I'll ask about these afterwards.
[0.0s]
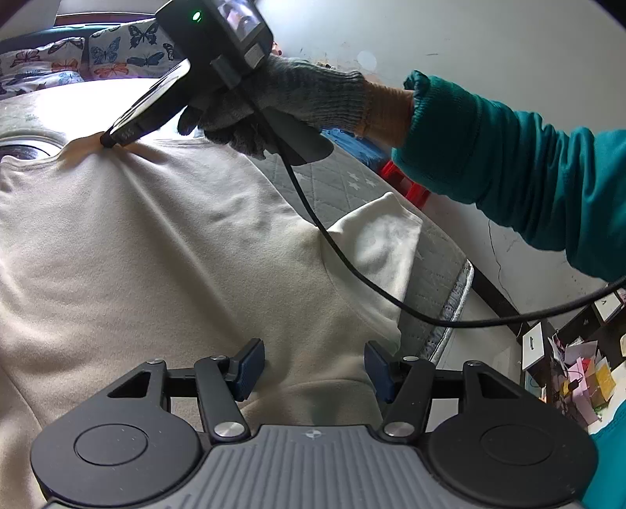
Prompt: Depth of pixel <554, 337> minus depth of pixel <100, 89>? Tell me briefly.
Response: By about 1145mm.

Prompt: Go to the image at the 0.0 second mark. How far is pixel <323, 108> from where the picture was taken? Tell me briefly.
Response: That's 192mm.

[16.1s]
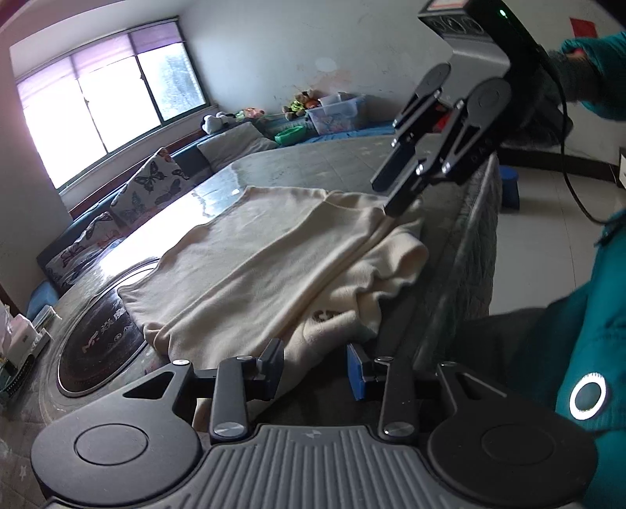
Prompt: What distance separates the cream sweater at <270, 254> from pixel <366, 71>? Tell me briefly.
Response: roughly 2260mm

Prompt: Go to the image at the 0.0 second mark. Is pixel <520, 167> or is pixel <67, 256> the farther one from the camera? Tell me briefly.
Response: Pixel <520, 167>.

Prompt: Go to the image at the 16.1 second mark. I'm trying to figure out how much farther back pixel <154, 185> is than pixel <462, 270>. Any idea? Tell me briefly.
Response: Roughly 1608mm farther from the camera.

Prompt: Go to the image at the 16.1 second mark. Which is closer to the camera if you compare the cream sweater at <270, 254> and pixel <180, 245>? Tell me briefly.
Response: The cream sweater at <270, 254> is nearer.

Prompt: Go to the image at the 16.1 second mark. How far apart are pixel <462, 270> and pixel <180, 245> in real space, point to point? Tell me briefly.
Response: Around 362mm, point to point.

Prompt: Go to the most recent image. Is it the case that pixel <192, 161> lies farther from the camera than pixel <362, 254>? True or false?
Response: true

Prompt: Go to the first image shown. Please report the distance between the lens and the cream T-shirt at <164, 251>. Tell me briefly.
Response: It's about 182mm away.

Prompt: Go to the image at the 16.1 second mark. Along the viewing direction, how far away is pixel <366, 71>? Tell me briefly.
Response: I'd say 1826mm.

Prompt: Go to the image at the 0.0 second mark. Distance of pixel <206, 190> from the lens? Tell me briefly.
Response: 247mm, roughly.

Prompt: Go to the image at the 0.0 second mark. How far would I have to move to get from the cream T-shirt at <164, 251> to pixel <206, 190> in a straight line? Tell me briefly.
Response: The distance is about 90mm.

